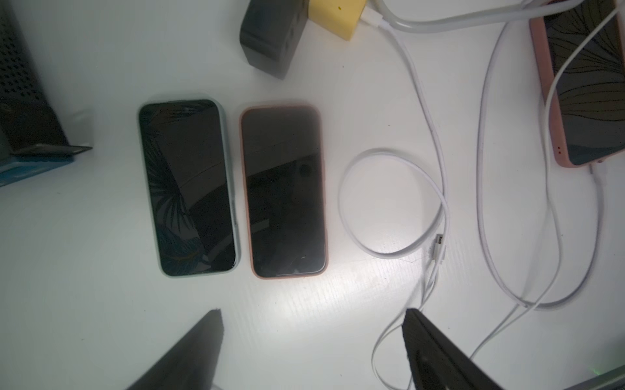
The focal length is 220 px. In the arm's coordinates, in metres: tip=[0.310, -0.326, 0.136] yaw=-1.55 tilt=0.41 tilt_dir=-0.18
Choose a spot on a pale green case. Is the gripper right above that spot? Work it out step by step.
Pale green case: at (187, 187)
Spot straight below the gripper: (302, 241)
Offset right in the image: about -0.102 m
Offset up in the image: about 0.049 m
Image right, in the arm's axes = (cos(yaw), sin(yaw)) = (cos(-1.55), sin(-1.55)) = (0.021, -1.000)
Image up, in the arm's axes = (-sin(yaw), cos(yaw)) = (1.000, 0.021)
Move = offset right * image right + offset up * image up = -0.102 * (0.021, -1.000) + 0.049 * (1.000, 0.021) = (0.047, 0.103) m
Goal = tip + move = (0.310, -0.326) + (0.047, 0.103) = (0.357, -0.223) m
Distance to move = sqrt(0.047^2 + 0.103^2) = 0.113 m
Lined up (within 0.02 m)? 0.113 >= 0.02, so no
